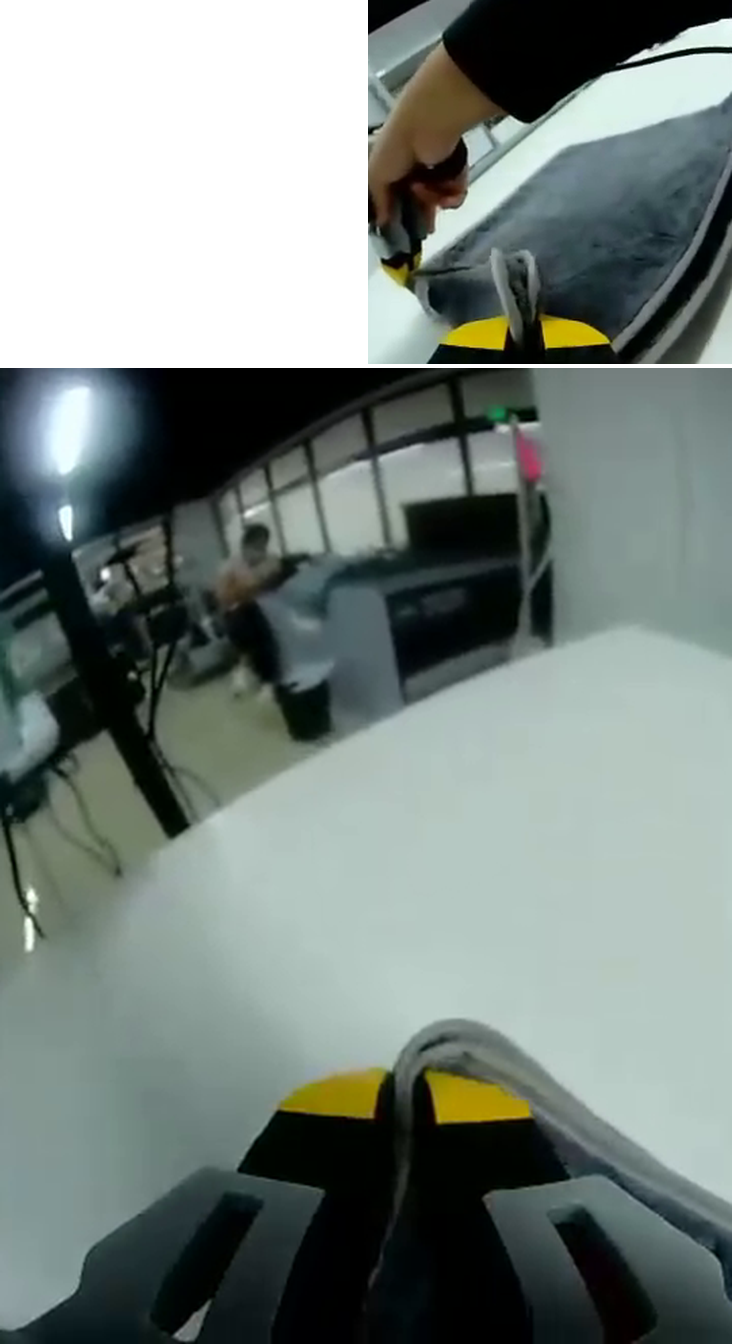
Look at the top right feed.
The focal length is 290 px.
Of the point at <368, 210> and the point at <580, 157>, the one in front from the camera's view is the point at <368, 210>.
The distance from the camera to the point at <594, 117> is sixty-eight centimetres.
Between the point at <449, 182> and the point at <392, 18>, the greater distance from the camera belongs to the point at <392, 18>.
The depth of the point at <591, 207> is twenty-seven centimetres.
The scene depth at the point at <553, 146> is sixty-nine centimetres.
distance from the point at <580, 157> to the point at <591, 207> is roughly seventeen centimetres
A string stretched from the point at <594, 117> to the point at <392, 18> would measure two hundred ninety-nine centimetres.
The vector from the point at <553, 146> to the point at <449, 182> has a length of forty-five centimetres.
